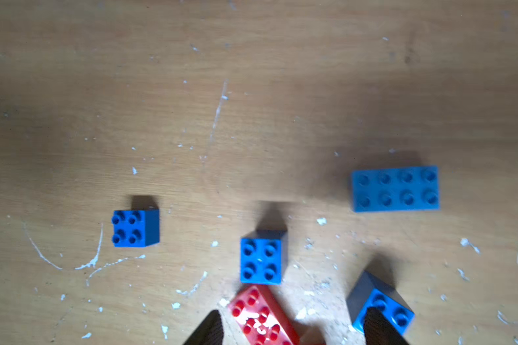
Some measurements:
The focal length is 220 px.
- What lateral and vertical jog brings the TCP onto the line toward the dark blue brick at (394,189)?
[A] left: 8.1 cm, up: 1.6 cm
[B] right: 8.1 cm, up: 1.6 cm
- [B] right: 8.1 cm, up: 1.6 cm
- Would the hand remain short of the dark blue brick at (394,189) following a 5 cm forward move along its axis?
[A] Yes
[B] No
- [A] Yes
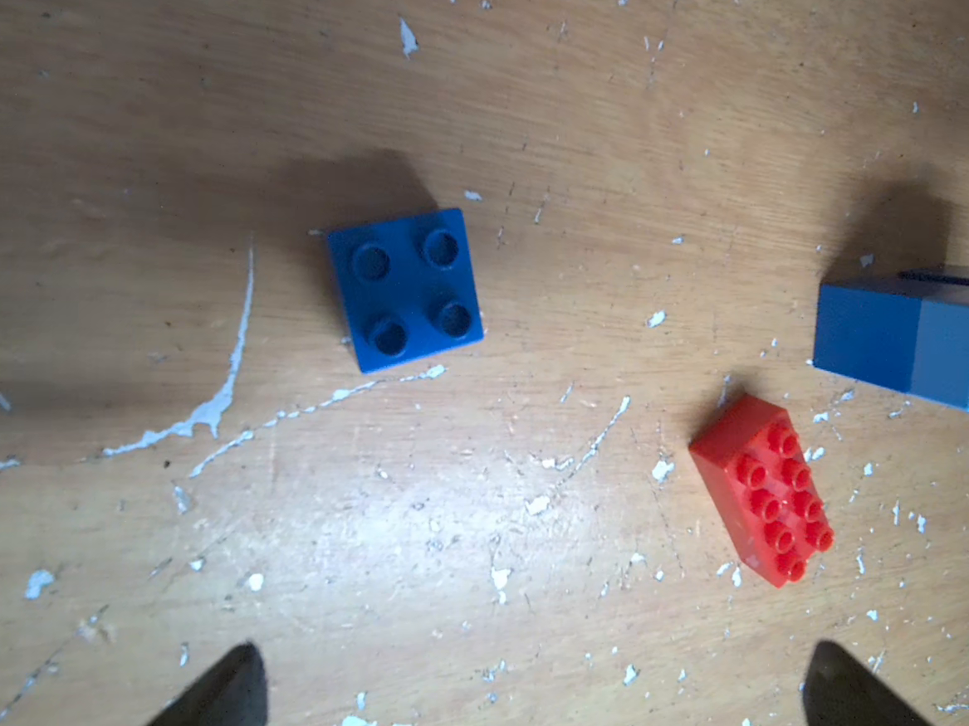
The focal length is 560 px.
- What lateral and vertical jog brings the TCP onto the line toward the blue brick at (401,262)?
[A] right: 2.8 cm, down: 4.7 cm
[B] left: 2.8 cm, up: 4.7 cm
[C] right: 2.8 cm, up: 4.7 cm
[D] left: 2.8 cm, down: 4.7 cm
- [B] left: 2.8 cm, up: 4.7 cm
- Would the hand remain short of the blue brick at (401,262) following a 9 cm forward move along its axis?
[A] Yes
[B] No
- [B] No
